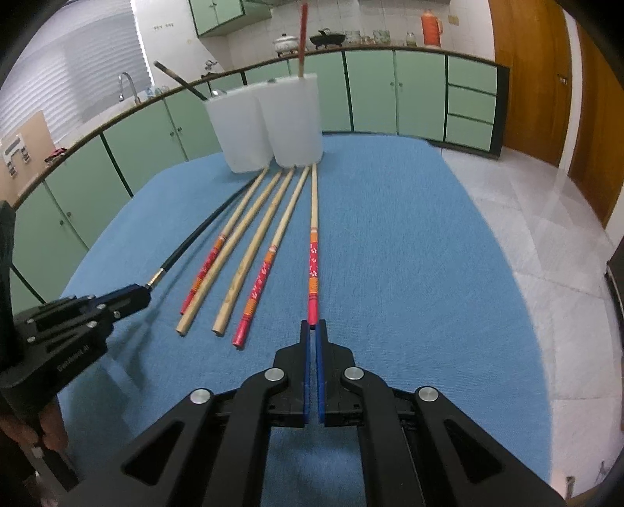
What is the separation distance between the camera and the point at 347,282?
0.544 feet

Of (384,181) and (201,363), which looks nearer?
(201,363)

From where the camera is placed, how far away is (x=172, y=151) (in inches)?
50.66

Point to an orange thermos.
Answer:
(431, 23)

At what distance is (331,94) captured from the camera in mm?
1520

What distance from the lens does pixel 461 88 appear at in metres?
1.047

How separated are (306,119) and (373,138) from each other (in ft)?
0.503

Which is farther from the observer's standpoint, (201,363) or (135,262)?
(135,262)

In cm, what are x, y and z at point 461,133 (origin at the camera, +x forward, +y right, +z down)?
(130.2, 109.7, -96.9)

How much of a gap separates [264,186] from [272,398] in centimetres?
26.3

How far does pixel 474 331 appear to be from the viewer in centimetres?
12.3

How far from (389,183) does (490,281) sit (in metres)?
0.154

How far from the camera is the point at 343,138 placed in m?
0.368

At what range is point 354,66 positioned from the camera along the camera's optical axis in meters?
1.273

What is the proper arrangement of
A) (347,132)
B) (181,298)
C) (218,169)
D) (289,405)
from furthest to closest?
(347,132), (218,169), (181,298), (289,405)

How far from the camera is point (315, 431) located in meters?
0.103

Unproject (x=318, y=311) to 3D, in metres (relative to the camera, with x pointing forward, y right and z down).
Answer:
(0.147, 0.004, 0.029)

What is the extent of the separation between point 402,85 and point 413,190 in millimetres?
1646
